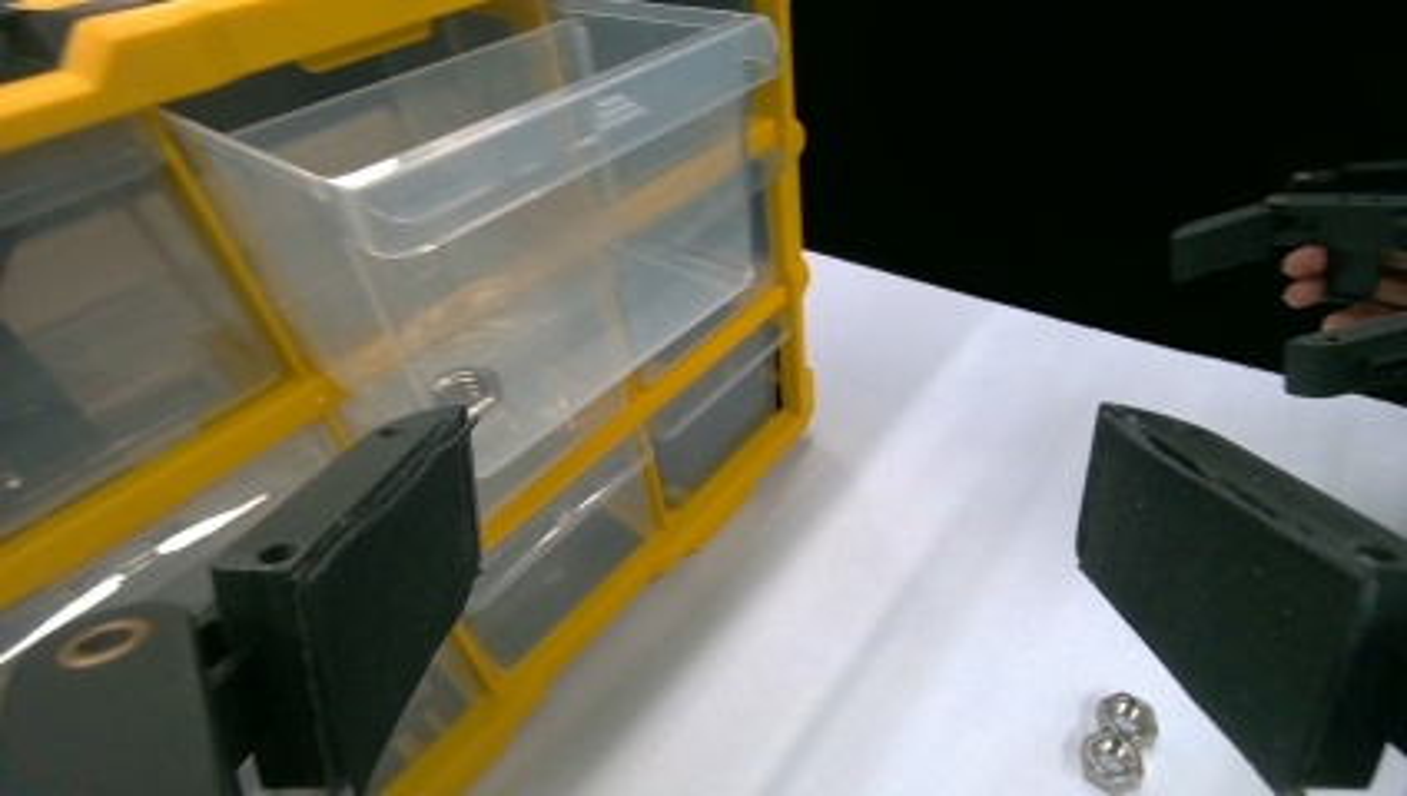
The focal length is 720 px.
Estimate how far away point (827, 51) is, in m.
1.20
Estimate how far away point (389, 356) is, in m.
0.16
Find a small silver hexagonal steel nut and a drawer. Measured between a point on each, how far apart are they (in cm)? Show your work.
Small silver hexagonal steel nut: at (1110, 761), depth: about 30.2 cm
Drawer: at (134, 346), depth: about 18.4 cm
Offset across the image: about 36.1 cm
Depth offset = 30.2 - 18.4 = 11.8 cm
Distance = sqrt(offset across the image^2 + depth offset^2) = sqrt(36.1^2 + 11.8^2) = 38.0 cm
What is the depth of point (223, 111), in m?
0.18
